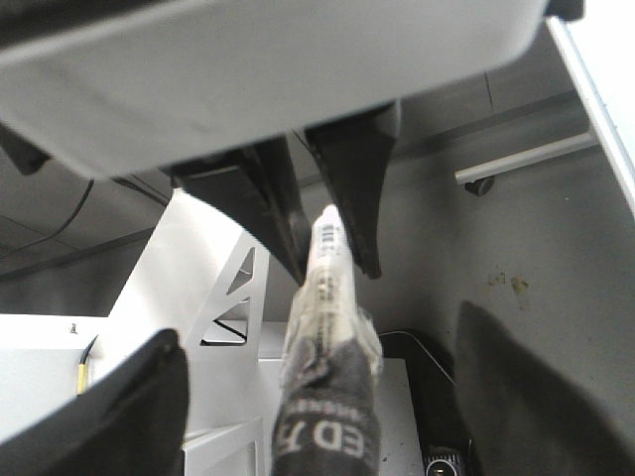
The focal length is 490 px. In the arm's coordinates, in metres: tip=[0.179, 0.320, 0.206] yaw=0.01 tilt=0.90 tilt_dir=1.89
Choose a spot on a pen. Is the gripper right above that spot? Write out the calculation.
Pen: pixel (327, 279)
Spot straight below the gripper: (327, 360)
Gap right in the picture: about -0.006 m
Gap up in the picture: about 0.028 m
Picture right, in the arm's axes = (cos(yaw), sin(yaw)) = (cos(0.01), sin(0.01)) = (1.000, 0.010)
Picture up, in the arm's axes = (-sin(yaw), cos(yaw)) = (-0.010, 1.000)
Move = gap right * picture right + gap up * picture up = -0.006 * (1.000, 0.010) + 0.028 * (-0.010, 1.000) = (-0.006, 0.028) m
Goal = tip + move = (0.179, 0.320) + (-0.006, 0.028) = (0.173, 0.348) m
Distance to move = sqrt((-0.006)^2 + 0.028^2) = 0.029 m
Lined up (within 0.02 m)? 0.029 >= 0.02, so no
